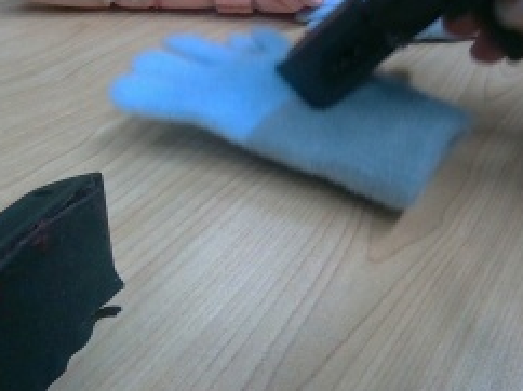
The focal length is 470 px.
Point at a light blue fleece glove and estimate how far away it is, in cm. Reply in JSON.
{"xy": [370, 143], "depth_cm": 17.3}
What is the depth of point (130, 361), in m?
0.128
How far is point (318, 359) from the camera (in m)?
0.132
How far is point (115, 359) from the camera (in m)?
0.129
